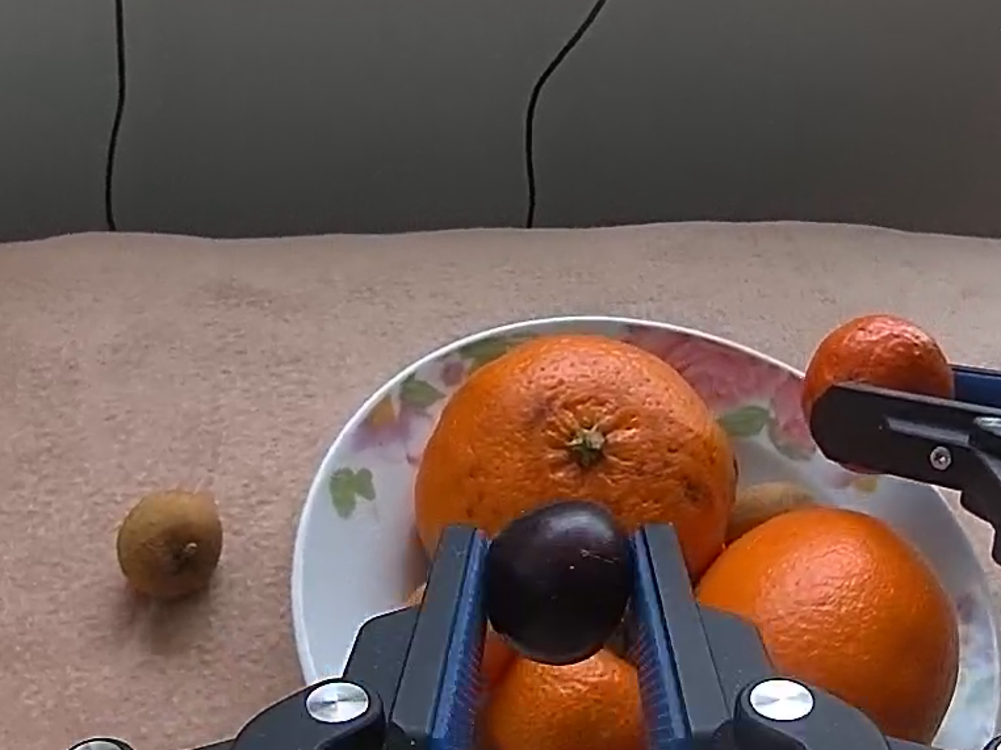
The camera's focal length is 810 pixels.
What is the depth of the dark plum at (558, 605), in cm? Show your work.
Real span ~ 2.4 cm
Opposite edges: (558, 503), (558, 665)
Apparent span = 665 - 503 = 162 px
Distance = focal length * real span / apparent span = 810 * 2.4 / 162 = 12.0 cm
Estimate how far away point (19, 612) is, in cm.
16.0
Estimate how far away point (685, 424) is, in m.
0.175
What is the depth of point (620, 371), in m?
0.180
